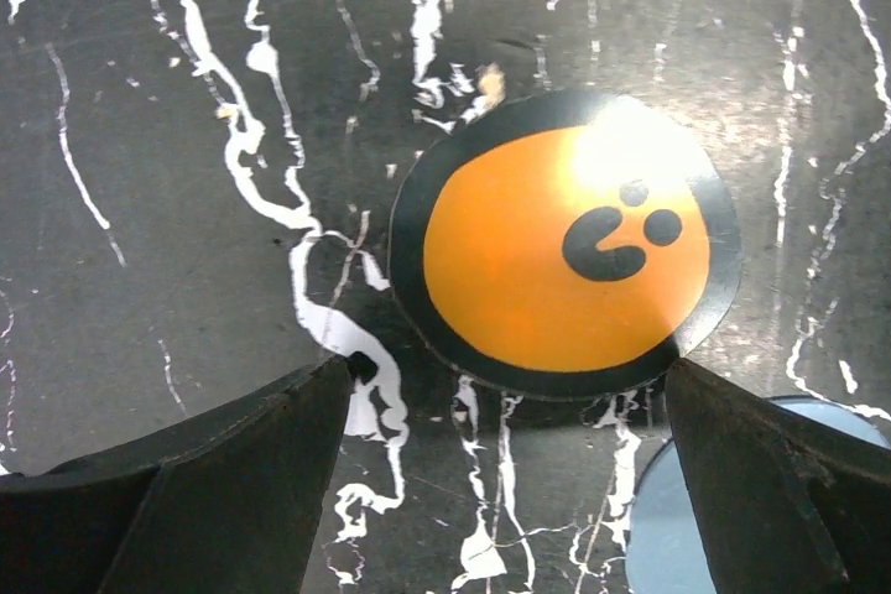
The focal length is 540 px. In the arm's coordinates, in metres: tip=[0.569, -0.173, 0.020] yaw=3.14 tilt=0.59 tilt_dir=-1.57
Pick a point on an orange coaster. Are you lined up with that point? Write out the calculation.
Orange coaster: at (564, 241)
Spot straight below the gripper: (505, 364)
Offset right in the image ≈ 0.015 m
Offset up in the image ≈ 0.035 m
Image right, in the arm's axes = (cos(yaw), sin(yaw)) = (cos(3.14), sin(3.14)) = (-1.000, 0.002)
Image up, in the arm's axes = (-sin(yaw), cos(yaw)) = (-0.002, -1.000)
Move = offset right × image right + offset up × image up = 0.015 × (-1.000, 0.002) + 0.035 × (-0.002, -1.000) = (-0.015, -0.035) m
New position = tip + move = (0.569, -0.173) + (-0.015, -0.035) = (0.554, -0.208) m
Length of the move = √((-0.015)² + (-0.035)²) = 0.038 m
Lined up (within 0.02 m)? 0.038 ≥ 0.02, so no
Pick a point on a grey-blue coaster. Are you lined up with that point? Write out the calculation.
Grey-blue coaster: at (667, 569)
Spot straight below the gripper: (505, 364)
Offset right in the image ≈ 0.052 m
Offset up in the image ≈ -0.073 m
Image right, in the arm's axes = (cos(yaw), sin(yaw)) = (cos(3.14), sin(3.14)) = (-1.000, 0.002)
Image up, in the arm's axes = (-sin(yaw), cos(yaw)) = (-0.002, -1.000)
Move = offset right × image right + offset up × image up = 0.052 × (-1.000, 0.002) + (-0.073) × (-0.002, -1.000) = (-0.052, 0.073) m
New position = tip + move = (0.569, -0.173) + (-0.052, 0.073) = (0.517, -0.100) m
Length of the move = √((-0.052)² + 0.073²) = 0.090 m
Lined up (within 0.02 m)? 0.090 ≥ 0.02, so no
